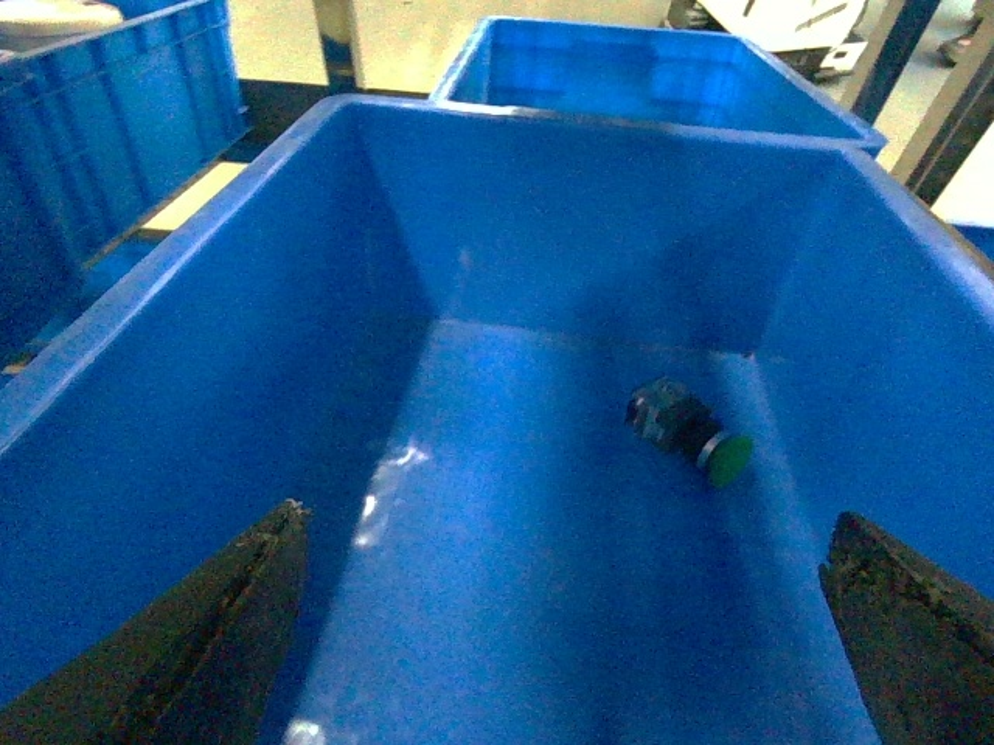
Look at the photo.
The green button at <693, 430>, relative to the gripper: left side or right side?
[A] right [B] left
A
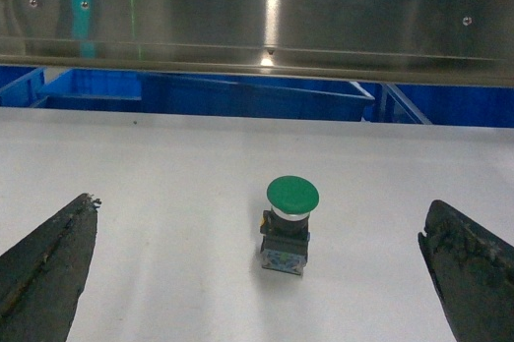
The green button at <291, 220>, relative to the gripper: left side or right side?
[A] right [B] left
A
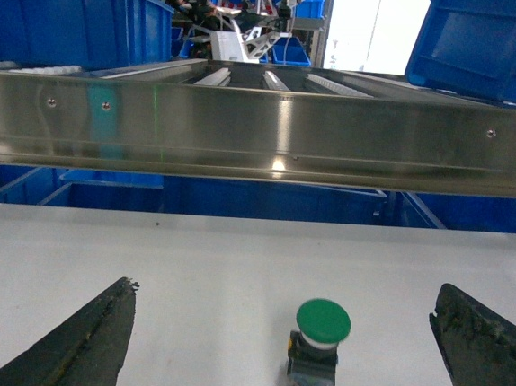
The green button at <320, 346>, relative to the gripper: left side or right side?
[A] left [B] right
B
